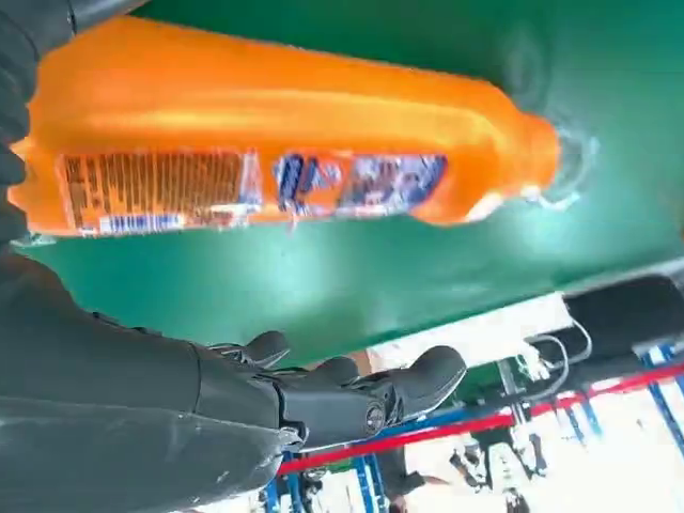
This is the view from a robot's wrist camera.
Q1. Depth reading at the point at (x=552, y=390)? Measure in inches. Leave out the unit.
A1. 31.2

Q2. Range to the point at (x=412, y=342)? Measure in inches. Leave out the unit.
A2. 30.2

Q3. Does the point at (x=540, y=340) appear deeper in the image than the point at (x=480, y=460)?
A3. No

Q4. How far are the point at (x=412, y=342) and the point at (x=552, y=390) from each other? Measure in inches. Leave out the unit.
A4. 10.4

